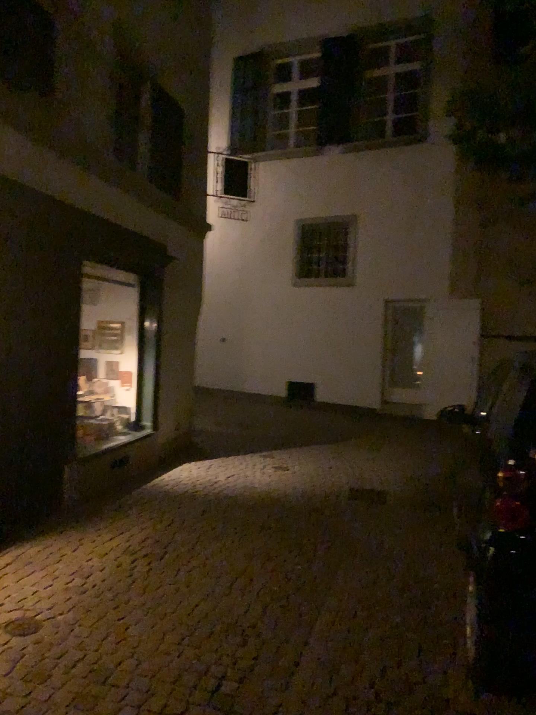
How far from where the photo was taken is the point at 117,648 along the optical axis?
2.83 m

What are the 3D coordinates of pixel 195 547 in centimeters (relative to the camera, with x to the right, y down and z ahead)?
(-50, 138, 417)

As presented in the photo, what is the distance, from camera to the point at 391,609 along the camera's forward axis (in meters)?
3.42

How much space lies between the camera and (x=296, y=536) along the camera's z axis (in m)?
4.50

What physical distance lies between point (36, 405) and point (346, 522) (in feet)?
8.46

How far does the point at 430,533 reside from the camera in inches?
182

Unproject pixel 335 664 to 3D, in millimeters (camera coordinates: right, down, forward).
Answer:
(323, 1495, 2826)

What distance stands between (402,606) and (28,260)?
3.27 m

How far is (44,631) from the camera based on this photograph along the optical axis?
292 cm

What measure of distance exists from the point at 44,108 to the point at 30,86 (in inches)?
6.3

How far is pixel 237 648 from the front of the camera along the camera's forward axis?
9.57 feet

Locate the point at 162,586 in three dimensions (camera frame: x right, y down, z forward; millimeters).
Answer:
(-620, 1397, 3514)

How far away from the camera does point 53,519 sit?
4418 millimetres

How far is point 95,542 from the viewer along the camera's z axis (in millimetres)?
4094

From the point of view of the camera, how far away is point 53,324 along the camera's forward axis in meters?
4.55

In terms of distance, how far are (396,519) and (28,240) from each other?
355cm
